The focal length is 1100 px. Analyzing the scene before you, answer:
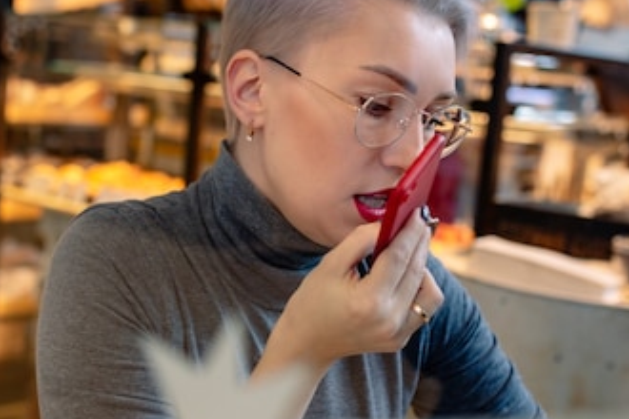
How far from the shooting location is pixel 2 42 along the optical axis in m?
3.28

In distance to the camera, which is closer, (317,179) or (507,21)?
(317,179)

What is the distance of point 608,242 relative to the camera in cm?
220

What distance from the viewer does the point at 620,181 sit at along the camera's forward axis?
2508mm

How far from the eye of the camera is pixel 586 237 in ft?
7.30

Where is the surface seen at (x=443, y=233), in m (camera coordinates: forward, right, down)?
(2.06, 0.24, 0.04)

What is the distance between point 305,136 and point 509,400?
1.54 feet

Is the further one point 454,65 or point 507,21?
point 507,21

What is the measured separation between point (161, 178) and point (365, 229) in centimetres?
207

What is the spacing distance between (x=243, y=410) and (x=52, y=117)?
2608mm

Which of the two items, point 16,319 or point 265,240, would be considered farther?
point 16,319

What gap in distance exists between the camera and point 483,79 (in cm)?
254

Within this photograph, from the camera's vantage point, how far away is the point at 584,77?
2.94 meters

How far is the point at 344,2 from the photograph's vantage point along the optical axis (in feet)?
3.02

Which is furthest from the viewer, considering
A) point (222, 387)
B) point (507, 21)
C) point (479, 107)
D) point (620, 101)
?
point (507, 21)

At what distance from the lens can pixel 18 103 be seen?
11.1 feet

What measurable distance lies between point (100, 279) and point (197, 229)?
4.2 inches

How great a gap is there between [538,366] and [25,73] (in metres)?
2.51

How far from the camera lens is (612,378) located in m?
1.24

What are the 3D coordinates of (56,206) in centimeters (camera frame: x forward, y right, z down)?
(234, -56, -1)

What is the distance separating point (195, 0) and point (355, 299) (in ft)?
13.0

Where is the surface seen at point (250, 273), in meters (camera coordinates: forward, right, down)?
(1.00, -0.06, 0.06)

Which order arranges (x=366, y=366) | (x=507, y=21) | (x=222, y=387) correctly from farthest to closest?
(x=507, y=21), (x=366, y=366), (x=222, y=387)
